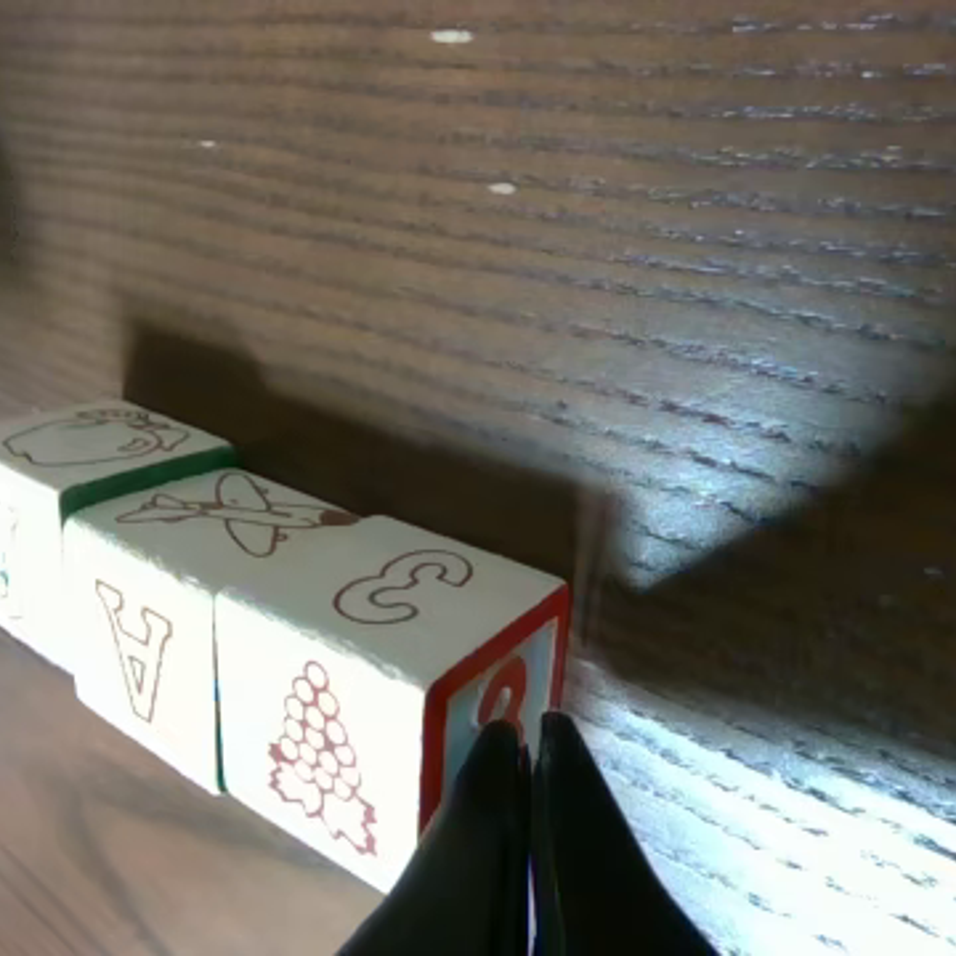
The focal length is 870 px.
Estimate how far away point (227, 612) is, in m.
0.096
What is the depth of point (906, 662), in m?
0.086
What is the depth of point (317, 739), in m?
0.092
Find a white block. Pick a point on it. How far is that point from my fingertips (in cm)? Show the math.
Where the fingertips would meet: at (510, 791), depth: about 9.5 cm
White block: at (216, 529), depth: about 11.1 cm
Ahead = object depth - fingertip depth = 11.1 - 9.5 = 1.6 cm
Right of the fingertips: about -3.8 cm
Down from the fingertips: about -2.8 cm
Straight-line distance = sqrt(ahead^2 + right^2 + down^2) = sqrt(1.6^2 + (-3.8)^2 + (-2.8)^2) = 5.0 cm
